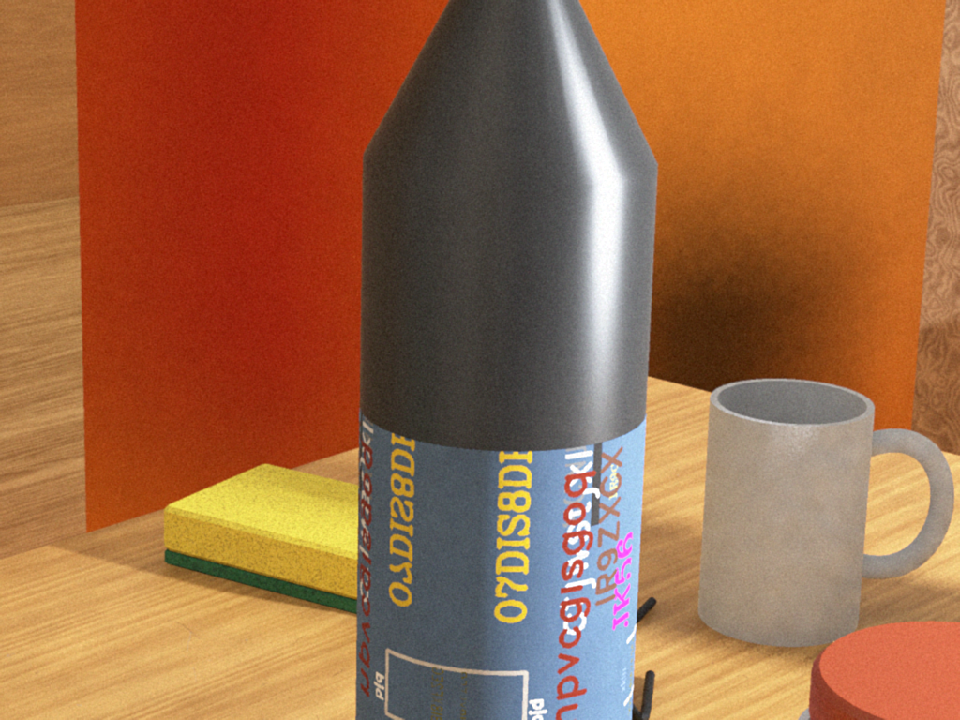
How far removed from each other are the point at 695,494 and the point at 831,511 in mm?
193

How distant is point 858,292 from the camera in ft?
7.390

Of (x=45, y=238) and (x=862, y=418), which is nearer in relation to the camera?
(x=862, y=418)

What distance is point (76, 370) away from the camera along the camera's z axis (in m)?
3.439

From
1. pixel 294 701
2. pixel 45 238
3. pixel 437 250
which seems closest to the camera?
pixel 437 250

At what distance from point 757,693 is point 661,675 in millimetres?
39

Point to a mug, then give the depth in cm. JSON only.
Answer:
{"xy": [800, 510], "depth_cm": 91.5}

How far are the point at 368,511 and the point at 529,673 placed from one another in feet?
0.226

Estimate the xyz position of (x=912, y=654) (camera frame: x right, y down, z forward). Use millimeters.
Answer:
(116, 79, 616)

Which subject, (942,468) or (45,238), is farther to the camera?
(45,238)

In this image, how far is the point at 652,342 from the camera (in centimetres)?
200.3

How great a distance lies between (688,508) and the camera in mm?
1089

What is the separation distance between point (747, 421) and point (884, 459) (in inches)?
10.81

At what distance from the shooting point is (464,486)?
2.204ft

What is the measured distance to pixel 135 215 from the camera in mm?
2200

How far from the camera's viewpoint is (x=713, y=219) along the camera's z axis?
80.23 inches

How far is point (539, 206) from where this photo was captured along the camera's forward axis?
649 mm

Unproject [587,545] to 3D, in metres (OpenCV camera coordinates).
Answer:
(0.032, 0.055, 0.684)
